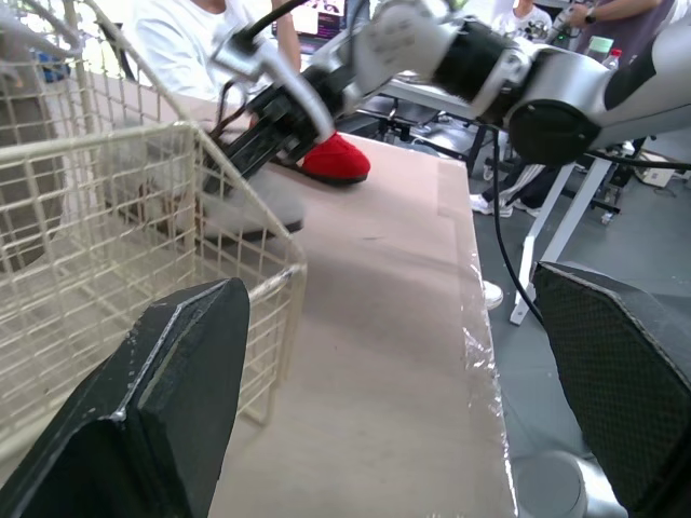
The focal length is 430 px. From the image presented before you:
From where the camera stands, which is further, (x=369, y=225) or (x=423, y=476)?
(x=369, y=225)

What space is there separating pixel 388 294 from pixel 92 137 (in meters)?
0.227

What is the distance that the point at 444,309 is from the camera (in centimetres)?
32.9

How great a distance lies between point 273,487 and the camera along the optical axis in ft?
0.631

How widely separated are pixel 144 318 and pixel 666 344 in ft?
0.266

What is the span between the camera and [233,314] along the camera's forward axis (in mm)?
87

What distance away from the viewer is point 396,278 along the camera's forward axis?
1.152 feet

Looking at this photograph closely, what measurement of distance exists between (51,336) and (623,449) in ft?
0.897

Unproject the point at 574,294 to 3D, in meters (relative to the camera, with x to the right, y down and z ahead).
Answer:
(0.044, 0.008, 0.082)

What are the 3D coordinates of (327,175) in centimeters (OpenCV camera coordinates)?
(-2.4, -8.7, 48.1)

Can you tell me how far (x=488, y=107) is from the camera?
1.071 feet

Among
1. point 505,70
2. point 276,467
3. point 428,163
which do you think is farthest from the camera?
point 428,163

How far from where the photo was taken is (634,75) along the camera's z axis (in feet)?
0.924

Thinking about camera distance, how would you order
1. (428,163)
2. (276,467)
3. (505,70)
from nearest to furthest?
(276,467) → (505,70) → (428,163)

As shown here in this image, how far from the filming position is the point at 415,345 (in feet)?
0.948

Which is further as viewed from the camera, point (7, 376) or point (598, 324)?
point (7, 376)

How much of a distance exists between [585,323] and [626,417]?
0.68 inches

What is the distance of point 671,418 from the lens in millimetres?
59

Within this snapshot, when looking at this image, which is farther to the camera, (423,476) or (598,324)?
(423,476)

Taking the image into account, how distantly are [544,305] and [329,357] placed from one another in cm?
18.6

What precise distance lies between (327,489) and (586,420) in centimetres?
15.3

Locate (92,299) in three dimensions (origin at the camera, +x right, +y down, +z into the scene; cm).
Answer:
(-16.1, 3.0, 26.5)

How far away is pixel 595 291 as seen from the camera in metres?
0.076
